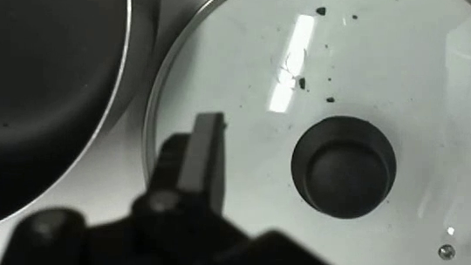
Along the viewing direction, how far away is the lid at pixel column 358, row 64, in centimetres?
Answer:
39.6 centimetres.
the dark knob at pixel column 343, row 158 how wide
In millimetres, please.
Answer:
59 millimetres.
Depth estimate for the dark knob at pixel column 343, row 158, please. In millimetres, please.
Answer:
371 millimetres.
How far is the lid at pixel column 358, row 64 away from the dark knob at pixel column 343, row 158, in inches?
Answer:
2.4 inches.
